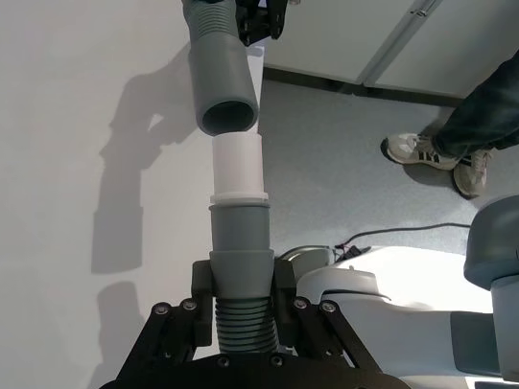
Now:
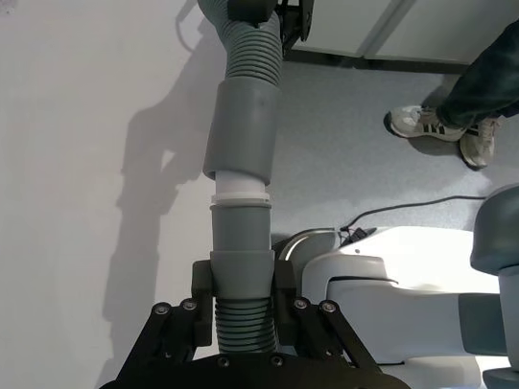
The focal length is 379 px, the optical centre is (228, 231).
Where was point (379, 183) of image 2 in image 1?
[374, 206]
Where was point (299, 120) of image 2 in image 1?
[299, 140]
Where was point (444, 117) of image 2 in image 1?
[439, 146]
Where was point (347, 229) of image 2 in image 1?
[342, 247]
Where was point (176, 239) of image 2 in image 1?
[178, 214]
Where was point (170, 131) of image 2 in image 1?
[178, 114]
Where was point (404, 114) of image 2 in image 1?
[400, 141]
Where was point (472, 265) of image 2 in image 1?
[465, 276]
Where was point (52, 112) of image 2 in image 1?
[65, 86]
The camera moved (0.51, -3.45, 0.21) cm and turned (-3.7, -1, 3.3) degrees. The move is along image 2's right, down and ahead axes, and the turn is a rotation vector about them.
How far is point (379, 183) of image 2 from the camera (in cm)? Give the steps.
In image 1: (374, 206)
Lens distortion: small
Corrected for the turn = (374, 206) rotated by (3.7, 1, -3.3) degrees = (380, 172)
Parallax in y = 172 - 183 = -11 px
Pixels from centre = 172 - 231 = -59 px
Depth = (focal length × move down - pixels from centre × move ahead) / parallax = (379 × (-3.45) - (-59) × 0.21) / (-11) = (-1307.55 - (-12.39)) / (-11) = -1295.16 / (-11) = 117.7 cm
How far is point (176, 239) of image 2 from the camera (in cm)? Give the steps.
In image 1: (178, 214)
Lens distortion: small
Corrected for the turn = (178, 214) rotated by (3.7, 1, -3.3) degrees = (183, 192)
Parallax in y = 192 - 239 = -47 px
Pixels from centre = 192 - 231 = -39 px
Depth = (focal length × move down - pixels from centre × move ahead) / parallax = (379 × (-3.45) - (-39) × 0.21) / (-47) = (-1307.55 - (-8.19)) / (-47) = -1299.36 / (-47) = 27.6 cm
